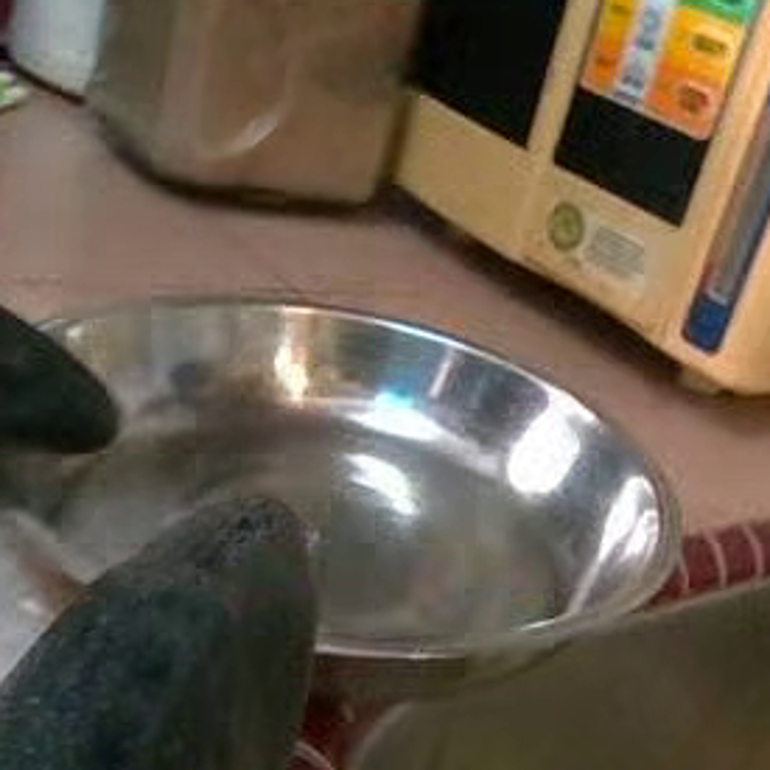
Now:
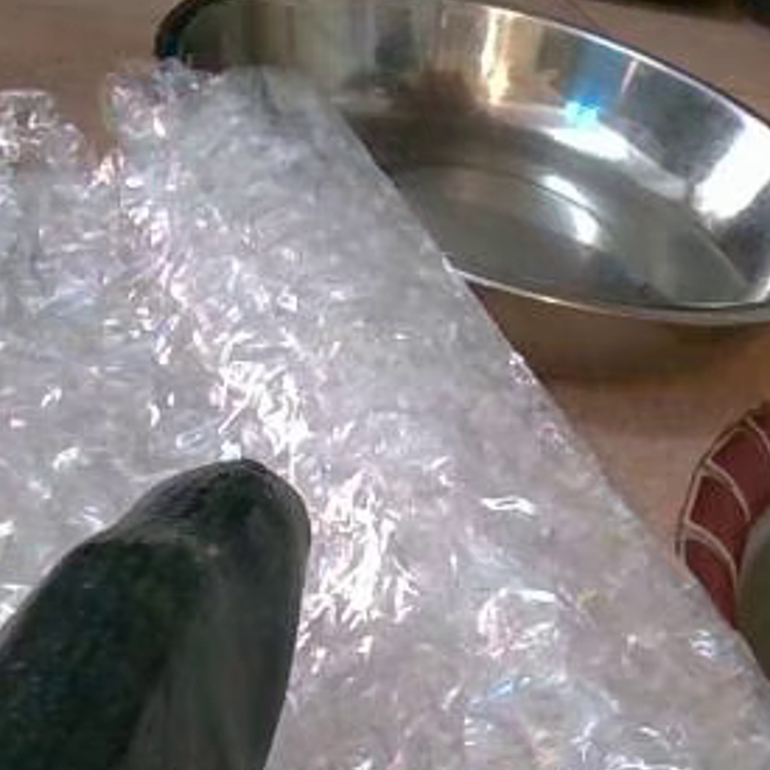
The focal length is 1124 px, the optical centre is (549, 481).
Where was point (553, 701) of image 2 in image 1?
out of view
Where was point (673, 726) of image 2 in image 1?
out of view
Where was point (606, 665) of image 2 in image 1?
out of view
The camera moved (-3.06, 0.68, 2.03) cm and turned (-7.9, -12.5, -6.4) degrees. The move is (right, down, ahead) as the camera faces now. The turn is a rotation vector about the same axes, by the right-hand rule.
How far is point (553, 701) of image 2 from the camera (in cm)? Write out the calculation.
Match in image 1: out of view, so can't triangulate
Depth: about 12.2 cm
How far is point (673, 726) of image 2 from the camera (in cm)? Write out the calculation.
Match in image 1: out of view, so can't triangulate
Depth: about 12.1 cm
